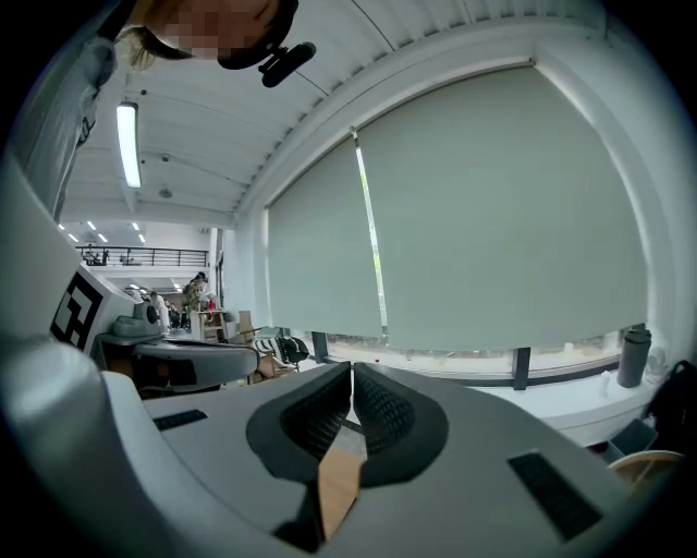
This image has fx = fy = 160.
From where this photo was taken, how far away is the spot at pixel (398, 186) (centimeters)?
That's 114 centimeters.
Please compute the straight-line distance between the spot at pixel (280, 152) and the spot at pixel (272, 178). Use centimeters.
About 45 centimeters apart.
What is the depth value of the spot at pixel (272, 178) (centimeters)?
About 208 centimeters.
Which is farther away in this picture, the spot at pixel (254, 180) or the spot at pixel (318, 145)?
the spot at pixel (254, 180)
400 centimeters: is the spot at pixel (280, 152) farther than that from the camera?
no
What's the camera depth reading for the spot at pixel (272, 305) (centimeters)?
Depth: 235 centimeters.
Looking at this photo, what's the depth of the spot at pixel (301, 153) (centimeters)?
I'd estimate 170 centimeters.
